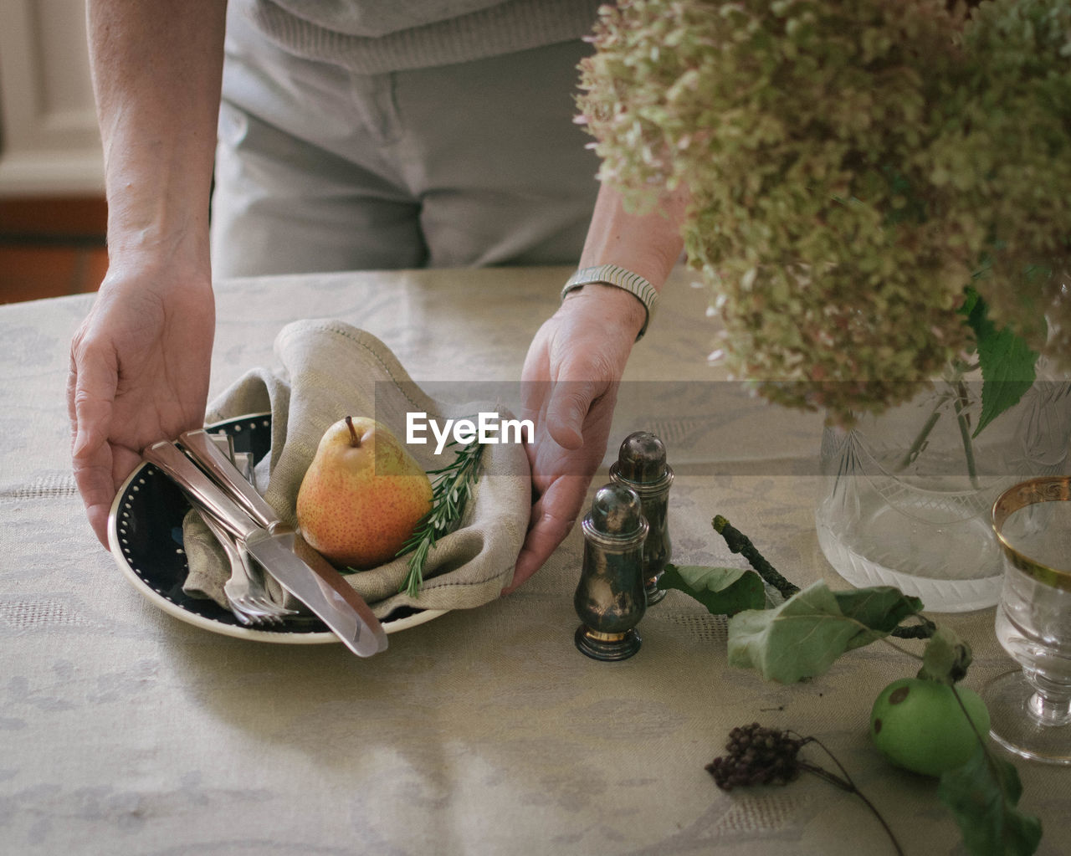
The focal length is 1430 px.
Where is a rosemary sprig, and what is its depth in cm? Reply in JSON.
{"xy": [442, 510], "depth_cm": 82.8}
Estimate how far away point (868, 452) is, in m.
0.832
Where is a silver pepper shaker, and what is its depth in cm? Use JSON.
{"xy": [612, 574], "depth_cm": 76.6}
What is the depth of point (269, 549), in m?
0.800
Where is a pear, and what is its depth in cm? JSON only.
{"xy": [361, 494], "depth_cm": 79.3}
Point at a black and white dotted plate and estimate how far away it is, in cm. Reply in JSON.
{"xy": [166, 555], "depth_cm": 82.3}
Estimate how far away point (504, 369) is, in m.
1.084
